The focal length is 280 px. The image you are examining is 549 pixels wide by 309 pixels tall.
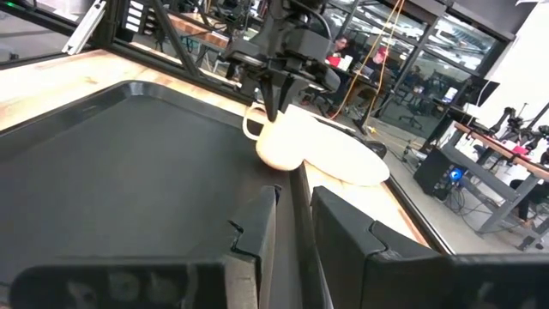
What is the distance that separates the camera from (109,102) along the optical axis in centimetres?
45.8

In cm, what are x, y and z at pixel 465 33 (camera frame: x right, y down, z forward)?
(289.2, -182.1, 413.1)

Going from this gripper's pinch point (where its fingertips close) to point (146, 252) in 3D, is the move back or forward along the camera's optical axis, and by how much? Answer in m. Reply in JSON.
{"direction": "forward", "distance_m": 0.144}

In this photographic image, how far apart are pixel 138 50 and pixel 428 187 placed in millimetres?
3517

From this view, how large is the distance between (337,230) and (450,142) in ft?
13.318

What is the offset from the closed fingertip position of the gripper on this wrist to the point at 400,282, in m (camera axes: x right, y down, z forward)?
(0.013, 0.005, -0.059)

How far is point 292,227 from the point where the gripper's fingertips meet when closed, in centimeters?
27.1

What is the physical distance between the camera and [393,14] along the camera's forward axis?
3950mm

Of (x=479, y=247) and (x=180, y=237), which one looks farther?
(x=479, y=247)

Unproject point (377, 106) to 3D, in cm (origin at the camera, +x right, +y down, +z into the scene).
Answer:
(164.8, -78.0, 439.0)

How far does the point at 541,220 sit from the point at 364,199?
12.280 ft

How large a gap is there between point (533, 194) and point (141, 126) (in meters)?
3.934

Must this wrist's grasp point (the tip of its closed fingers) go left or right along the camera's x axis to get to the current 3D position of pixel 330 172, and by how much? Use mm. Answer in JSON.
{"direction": "right", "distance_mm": 108}

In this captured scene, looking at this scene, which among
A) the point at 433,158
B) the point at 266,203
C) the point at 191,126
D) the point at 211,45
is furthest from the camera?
the point at 433,158

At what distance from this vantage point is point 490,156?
10.478 ft

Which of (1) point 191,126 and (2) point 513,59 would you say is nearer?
(1) point 191,126

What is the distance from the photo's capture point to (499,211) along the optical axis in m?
2.856

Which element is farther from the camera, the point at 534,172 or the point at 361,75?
the point at 361,75

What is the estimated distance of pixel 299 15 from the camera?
15.99 inches

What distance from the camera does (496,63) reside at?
13.503 feet

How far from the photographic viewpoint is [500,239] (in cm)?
298.4

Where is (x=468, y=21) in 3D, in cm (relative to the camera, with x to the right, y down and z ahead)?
(288.9, -197.8, 405.5)

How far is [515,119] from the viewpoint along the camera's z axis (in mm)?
3198

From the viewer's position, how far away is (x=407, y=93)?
4.310 m

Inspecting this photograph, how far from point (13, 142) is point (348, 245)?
0.361 m

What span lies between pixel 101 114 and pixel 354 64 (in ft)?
13.542

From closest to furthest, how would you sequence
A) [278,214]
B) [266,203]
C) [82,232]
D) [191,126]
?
[266,203] → [82,232] → [278,214] → [191,126]
